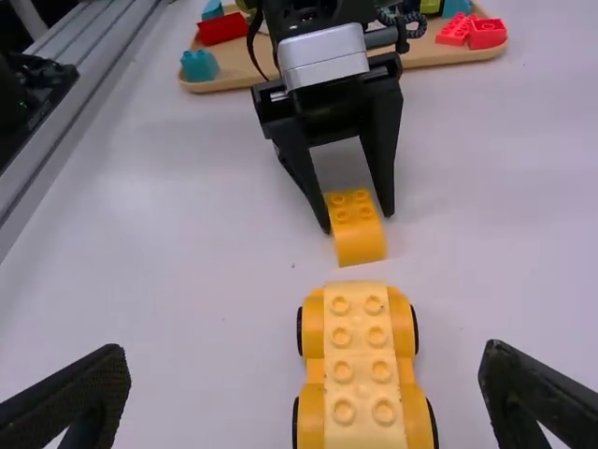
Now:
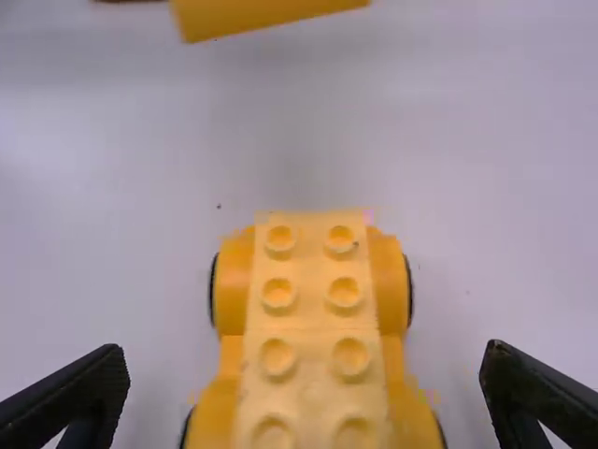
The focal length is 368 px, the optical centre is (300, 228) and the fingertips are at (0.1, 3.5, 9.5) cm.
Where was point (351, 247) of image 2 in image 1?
[379, 308]
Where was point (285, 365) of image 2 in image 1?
[347, 374]
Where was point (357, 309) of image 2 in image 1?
[383, 344]
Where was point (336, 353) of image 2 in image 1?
[374, 368]
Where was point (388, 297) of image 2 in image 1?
[401, 336]
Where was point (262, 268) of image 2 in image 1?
[330, 321]
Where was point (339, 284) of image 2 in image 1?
[373, 331]
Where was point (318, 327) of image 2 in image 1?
[363, 355]
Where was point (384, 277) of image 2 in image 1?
[398, 323]
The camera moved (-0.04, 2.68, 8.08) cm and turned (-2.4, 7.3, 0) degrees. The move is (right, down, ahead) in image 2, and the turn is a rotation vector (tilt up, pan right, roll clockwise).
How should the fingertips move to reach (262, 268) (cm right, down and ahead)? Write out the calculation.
Same point in image 1: (330, 321)
Lens distortion: small
With the camera's turn undone = (330, 321) rotated by (2.4, -7.3, 0) degrees = (283, 305)
Disparity in y = 305 - 268 = 37 px
Pixels from centre = 305 - 228 = 77 px
Depth = (focal length * move down - pixels from centre * move ahead) / disparity = (368 * 2.68 - 77 * 8.08) / 37 = (986.24 - 622.16) / 37 = 364.08 / 37 = 9.8 cm
Right of the camera = (x - centre x) * depth / focal length = (262 - 300) * 9.8 / 368 = -1.0 cm
Down from the camera = (y - centre y) * depth / focal length = (268 - 228) * 9.8 / 368 = 1.1 cm
From the fingertips = (right, down, depth) - fingertips = (-1.0, 1.1, 9.8) - (0.1, 3.5, 9.5) = (-1.1, -2.4, 0.3) cm
Between the fingers? no
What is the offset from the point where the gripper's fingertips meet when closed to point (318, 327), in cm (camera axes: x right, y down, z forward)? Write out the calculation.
Same point in image 1: (363, 355)
Lens distortion: small, but the shift is too small to rely on once the turn is undone
Estimated depth: about 8.6 cm
Right of the camera = (x - centre x) * depth / focal length = (318 - 300) * 8.6 / 368 = 0.4 cm
Down from the camera = (y - centre y) * depth / focal length = (327 - 228) * 8.6 / 368 = 2.3 cm
From the fingertips = (right, down, depth) - fingertips = (0.4, 2.3, 8.6) - (0.1, 3.5, 9.5) = (0.3, -1.2, -0.9) cm
Between the fingers? maybe
